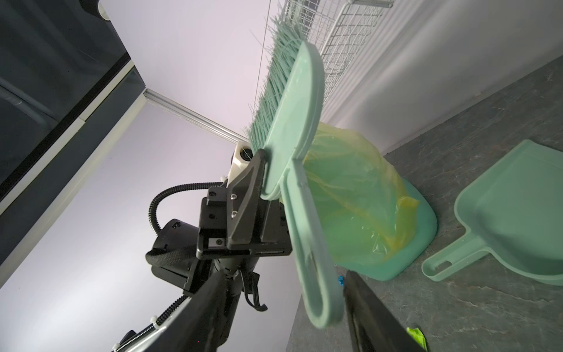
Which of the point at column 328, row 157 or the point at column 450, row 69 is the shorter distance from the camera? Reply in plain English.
The point at column 328, row 157 sits closer.
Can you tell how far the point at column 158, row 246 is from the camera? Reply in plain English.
It's 237 mm away.
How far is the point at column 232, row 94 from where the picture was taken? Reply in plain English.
The camera is 713 mm from the point at column 232, row 94.
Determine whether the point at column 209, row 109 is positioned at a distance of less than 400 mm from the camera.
no
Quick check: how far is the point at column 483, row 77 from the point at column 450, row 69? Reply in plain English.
Estimated: 54 mm.
